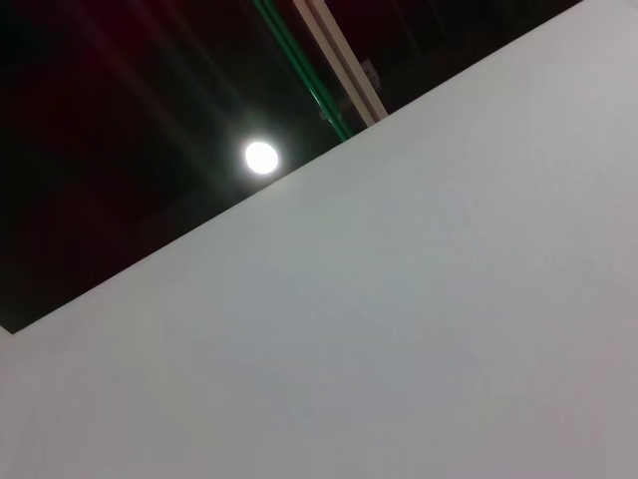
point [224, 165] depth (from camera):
3.85 metres
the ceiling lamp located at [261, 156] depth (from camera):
3.83 metres
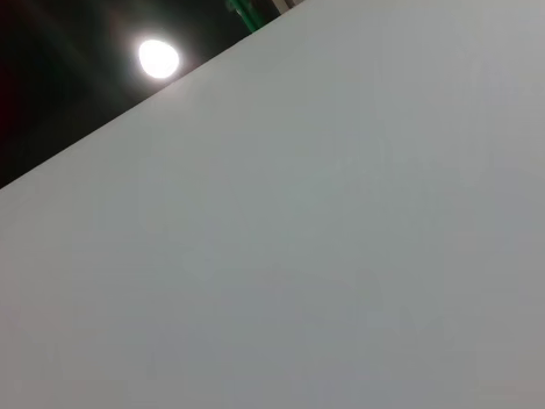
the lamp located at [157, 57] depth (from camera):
3.75 metres
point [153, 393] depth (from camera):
0.69 metres
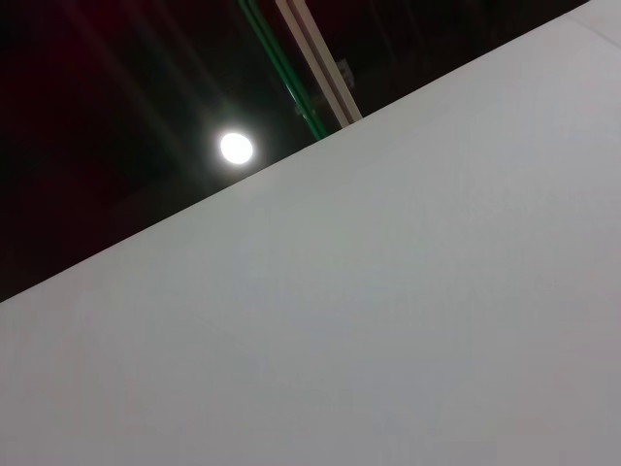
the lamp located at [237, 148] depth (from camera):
3.83 metres
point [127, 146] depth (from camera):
3.79 metres
